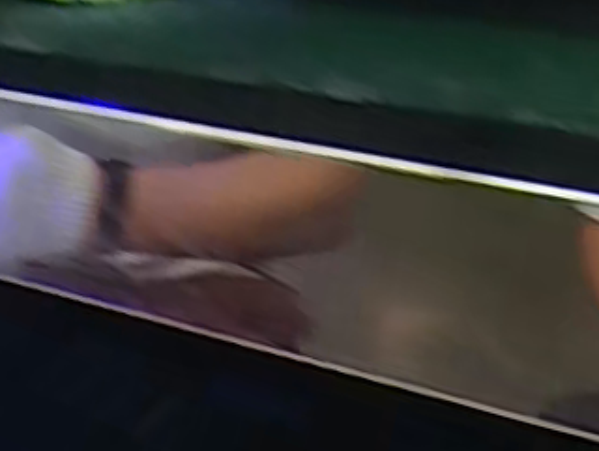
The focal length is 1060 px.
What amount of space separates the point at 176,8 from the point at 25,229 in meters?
0.296

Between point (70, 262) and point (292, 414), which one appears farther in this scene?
point (292, 414)

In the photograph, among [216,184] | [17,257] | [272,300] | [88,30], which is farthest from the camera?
[272,300]

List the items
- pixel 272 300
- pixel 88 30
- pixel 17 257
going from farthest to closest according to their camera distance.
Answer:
1. pixel 272 300
2. pixel 17 257
3. pixel 88 30

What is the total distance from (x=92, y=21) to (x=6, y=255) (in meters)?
0.278

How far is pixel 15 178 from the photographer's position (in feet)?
2.480

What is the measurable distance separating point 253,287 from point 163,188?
0.196 m

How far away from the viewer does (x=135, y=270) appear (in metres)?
0.964

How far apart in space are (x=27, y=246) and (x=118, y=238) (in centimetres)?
8.3

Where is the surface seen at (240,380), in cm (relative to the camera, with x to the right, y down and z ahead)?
(-4.9, 12.9, 87.5)

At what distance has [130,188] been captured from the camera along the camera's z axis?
805 mm

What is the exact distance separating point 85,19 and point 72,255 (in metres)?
0.304

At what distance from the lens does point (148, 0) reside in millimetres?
519

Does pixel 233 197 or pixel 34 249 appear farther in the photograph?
pixel 233 197

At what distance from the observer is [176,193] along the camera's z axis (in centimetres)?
83.6

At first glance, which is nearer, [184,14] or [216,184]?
[184,14]

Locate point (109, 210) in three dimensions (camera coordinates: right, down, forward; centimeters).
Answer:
(-14.2, -1.1, 79.4)

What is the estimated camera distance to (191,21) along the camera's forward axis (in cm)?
50.4

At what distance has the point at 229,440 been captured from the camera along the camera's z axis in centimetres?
86.4

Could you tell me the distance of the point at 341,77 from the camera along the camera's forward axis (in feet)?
1.355

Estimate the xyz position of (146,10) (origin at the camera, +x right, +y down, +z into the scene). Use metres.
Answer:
(-0.073, -0.103, 0.513)

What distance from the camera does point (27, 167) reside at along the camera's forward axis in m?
0.766

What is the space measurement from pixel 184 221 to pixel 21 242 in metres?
0.148
